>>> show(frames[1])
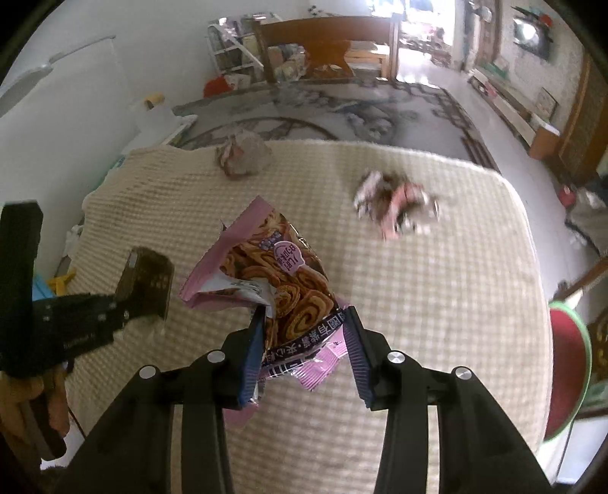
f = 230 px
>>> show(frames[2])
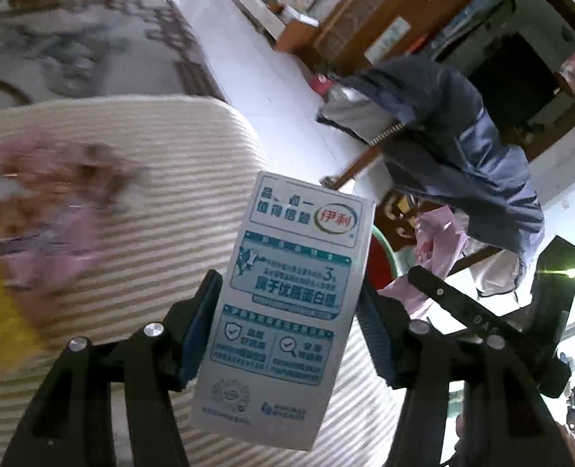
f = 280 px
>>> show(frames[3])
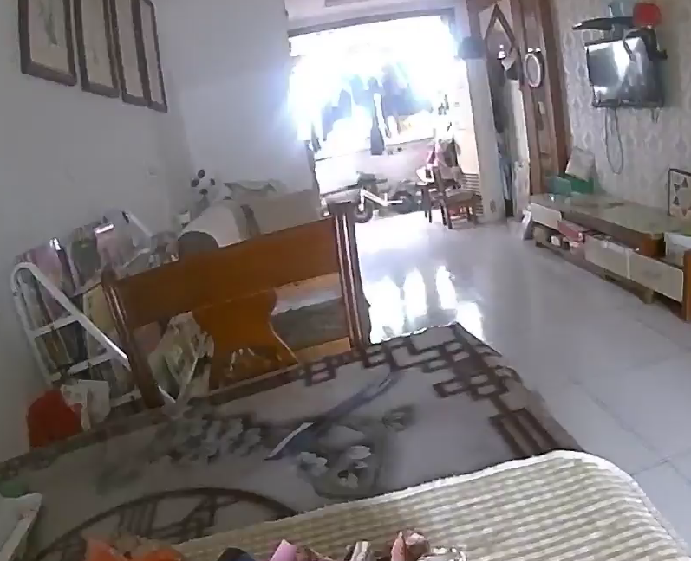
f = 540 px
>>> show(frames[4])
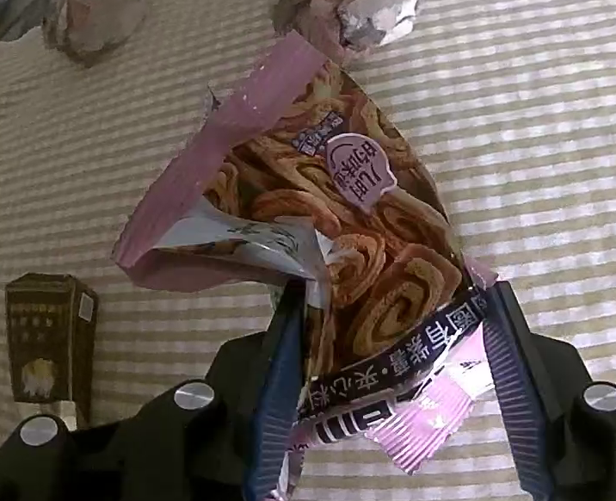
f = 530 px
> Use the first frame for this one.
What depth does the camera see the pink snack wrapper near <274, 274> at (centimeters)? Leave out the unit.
12.7
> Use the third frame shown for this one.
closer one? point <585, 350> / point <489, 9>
point <585, 350>
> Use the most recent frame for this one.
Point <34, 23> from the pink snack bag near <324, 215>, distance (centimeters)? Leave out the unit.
48.5
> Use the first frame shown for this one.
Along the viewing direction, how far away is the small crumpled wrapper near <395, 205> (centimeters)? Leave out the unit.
18.4
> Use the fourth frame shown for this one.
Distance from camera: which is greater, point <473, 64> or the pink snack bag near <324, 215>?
point <473, 64>
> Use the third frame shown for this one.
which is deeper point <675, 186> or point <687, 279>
point <675, 186>
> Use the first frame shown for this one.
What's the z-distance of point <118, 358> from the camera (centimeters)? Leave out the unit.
19.5
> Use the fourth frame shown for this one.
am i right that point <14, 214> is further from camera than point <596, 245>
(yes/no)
Yes
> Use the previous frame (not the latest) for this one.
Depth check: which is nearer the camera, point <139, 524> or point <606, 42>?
point <139, 524>
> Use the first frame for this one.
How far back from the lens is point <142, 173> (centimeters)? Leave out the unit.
34.4
